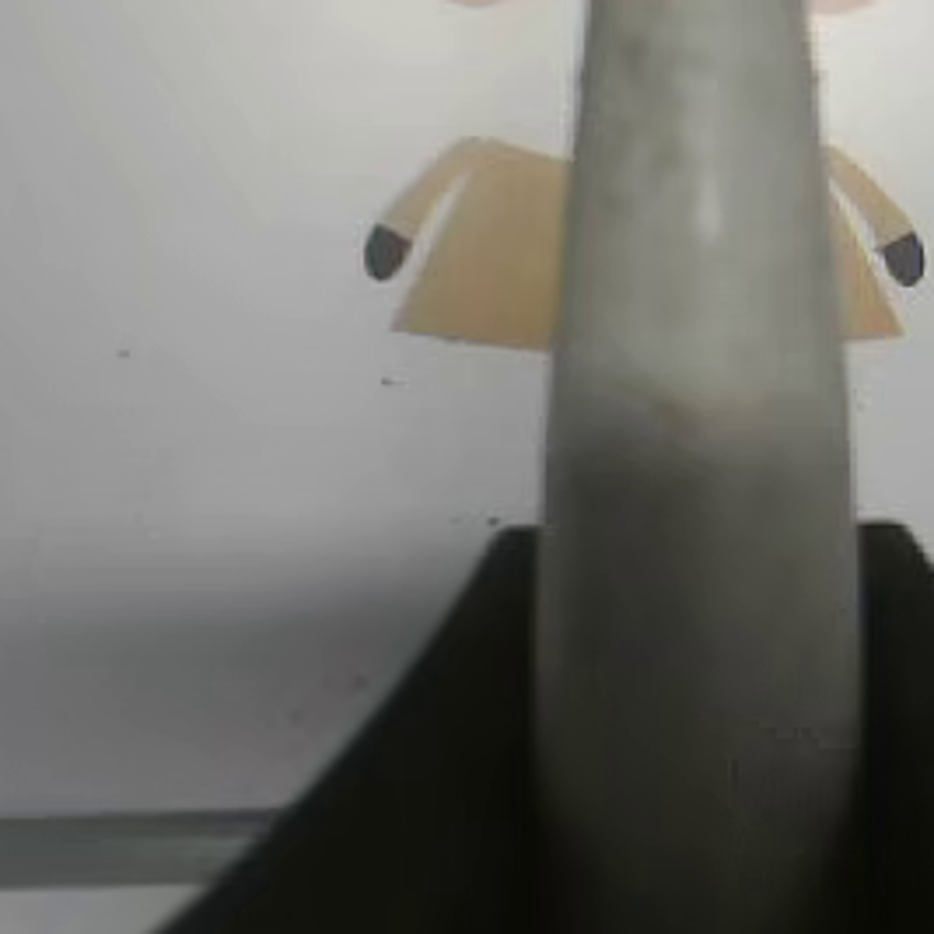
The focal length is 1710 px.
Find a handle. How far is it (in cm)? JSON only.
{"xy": [701, 250], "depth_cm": 8.9}
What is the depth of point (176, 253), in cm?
20.5
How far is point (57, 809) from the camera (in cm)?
20.2
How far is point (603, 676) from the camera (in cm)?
8.8
